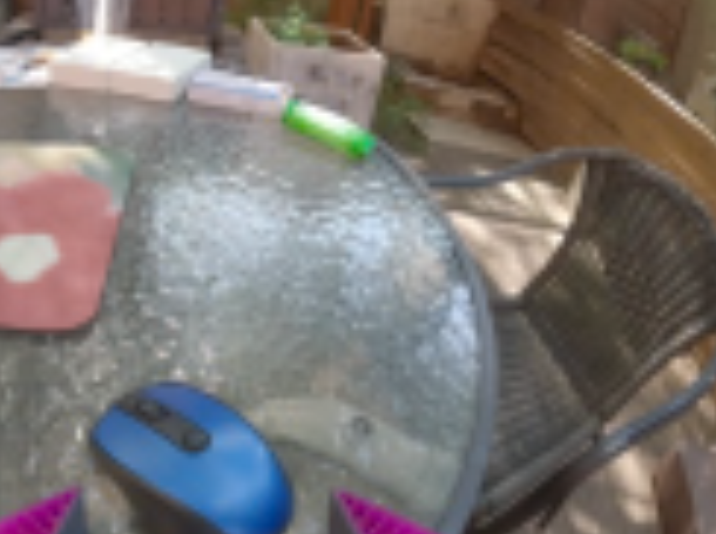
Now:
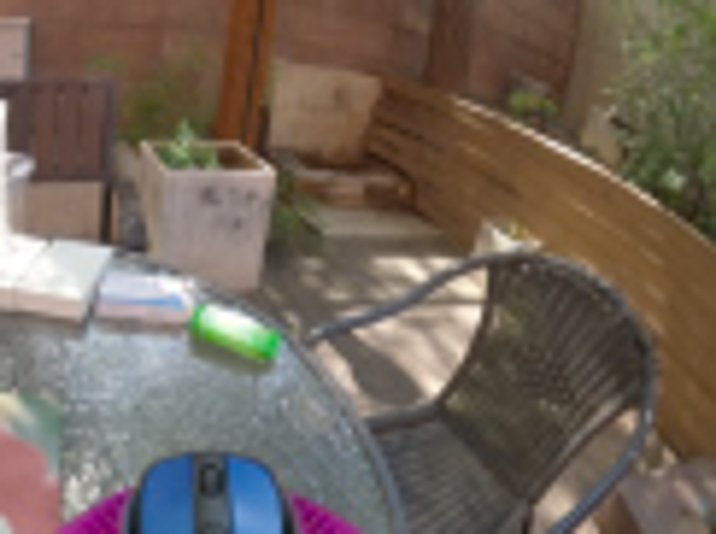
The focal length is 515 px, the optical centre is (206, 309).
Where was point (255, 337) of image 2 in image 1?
[347, 132]
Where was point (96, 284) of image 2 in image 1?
[191, 73]
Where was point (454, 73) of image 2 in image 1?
[569, 9]
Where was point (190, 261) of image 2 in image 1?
hidden
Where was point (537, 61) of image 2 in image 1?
[649, 18]
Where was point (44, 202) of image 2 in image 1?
hidden
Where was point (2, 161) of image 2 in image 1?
out of view
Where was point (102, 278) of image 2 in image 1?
[198, 70]
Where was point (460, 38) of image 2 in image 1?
out of view
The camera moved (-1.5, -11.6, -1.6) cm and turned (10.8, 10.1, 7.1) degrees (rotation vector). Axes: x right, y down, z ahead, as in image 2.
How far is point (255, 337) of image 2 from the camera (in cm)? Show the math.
In image 1: (347, 132)
Lens distortion: too large to triangulate
Depth by eye ≈ 51.3 cm
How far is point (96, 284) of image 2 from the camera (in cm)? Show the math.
In image 1: (191, 73)
Lens distortion: too large to triangulate
Depth by eye ≈ 55.6 cm
